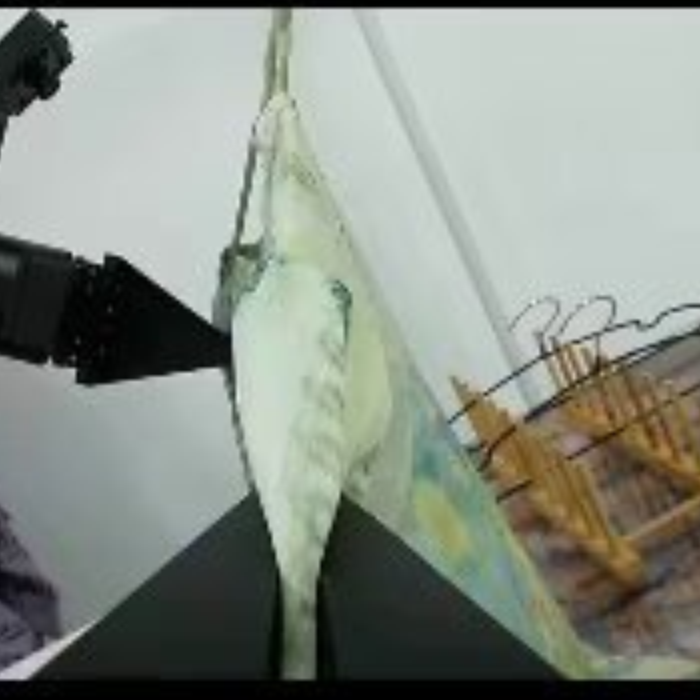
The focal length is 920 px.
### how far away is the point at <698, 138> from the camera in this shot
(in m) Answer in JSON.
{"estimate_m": 1.101}

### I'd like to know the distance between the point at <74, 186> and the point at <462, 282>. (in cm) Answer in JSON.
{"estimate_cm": 48.1}

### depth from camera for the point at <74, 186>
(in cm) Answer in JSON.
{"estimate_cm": 106.3}

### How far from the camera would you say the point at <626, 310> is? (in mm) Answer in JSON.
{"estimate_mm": 1156}

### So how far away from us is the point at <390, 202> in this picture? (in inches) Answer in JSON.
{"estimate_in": 44.3}

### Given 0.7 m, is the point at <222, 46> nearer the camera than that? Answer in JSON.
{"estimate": false}

